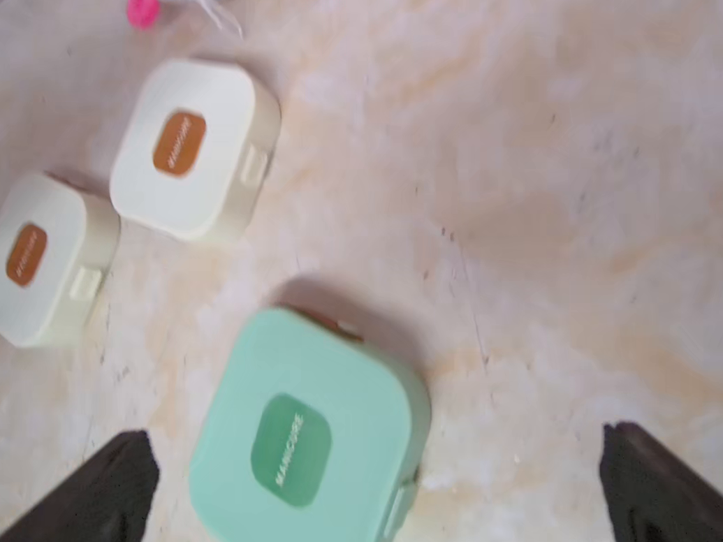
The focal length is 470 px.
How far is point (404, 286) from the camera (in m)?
0.25
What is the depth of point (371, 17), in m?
0.31
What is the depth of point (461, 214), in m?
0.25
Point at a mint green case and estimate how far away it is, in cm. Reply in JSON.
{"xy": [309, 448], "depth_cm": 22.4}
